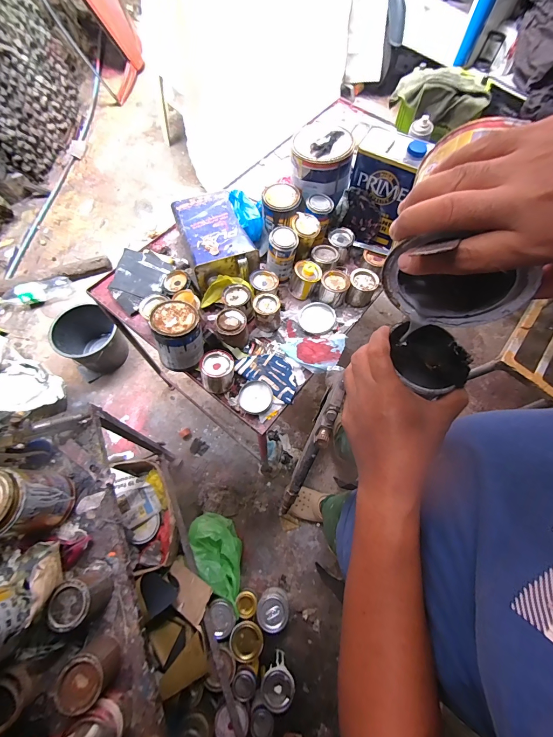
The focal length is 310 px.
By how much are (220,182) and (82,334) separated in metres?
1.229

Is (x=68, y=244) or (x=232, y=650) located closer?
(x=232, y=650)

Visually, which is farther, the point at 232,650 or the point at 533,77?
the point at 533,77

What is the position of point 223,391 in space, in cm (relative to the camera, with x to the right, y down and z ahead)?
(-12.1, 5.3, 72.0)

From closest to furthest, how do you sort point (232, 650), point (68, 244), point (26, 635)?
point (26, 635)
point (232, 650)
point (68, 244)

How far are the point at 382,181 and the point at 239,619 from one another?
133.0 centimetres

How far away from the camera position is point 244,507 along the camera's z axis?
4.061 feet

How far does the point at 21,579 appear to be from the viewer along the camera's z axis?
1.704ft

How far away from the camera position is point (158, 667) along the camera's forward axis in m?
0.896

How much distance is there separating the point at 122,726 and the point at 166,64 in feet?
7.578

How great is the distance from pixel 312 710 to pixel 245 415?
102.0 centimetres

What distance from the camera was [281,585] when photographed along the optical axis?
1.134 m

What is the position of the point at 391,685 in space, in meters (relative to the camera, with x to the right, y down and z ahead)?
(0.089, 0.247, 0.244)

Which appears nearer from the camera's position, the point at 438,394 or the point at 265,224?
the point at 438,394

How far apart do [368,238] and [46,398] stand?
125.8cm

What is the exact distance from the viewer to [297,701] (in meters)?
0.982

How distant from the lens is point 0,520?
469 mm

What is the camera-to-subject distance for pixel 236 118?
1882 mm

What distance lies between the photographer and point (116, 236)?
66.09 inches

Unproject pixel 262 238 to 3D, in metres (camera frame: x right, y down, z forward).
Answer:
(-0.040, -0.363, 0.874)

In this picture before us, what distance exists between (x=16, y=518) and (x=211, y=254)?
61.6 cm

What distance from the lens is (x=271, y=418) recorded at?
709 millimetres

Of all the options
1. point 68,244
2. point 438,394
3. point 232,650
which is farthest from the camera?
point 68,244
